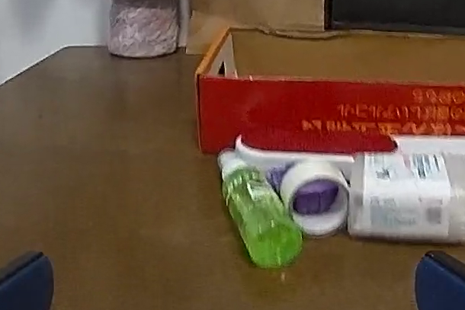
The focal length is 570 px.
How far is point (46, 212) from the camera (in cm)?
39.6
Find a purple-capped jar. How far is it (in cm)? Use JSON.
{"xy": [315, 196], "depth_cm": 36.0}
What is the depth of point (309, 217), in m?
0.363
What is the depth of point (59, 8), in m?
0.947
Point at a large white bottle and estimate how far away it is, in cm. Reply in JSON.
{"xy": [411, 199], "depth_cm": 33.8}
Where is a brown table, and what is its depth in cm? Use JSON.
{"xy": [102, 187], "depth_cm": 43.4}
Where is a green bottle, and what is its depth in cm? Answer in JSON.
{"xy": [262, 214], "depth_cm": 33.7}
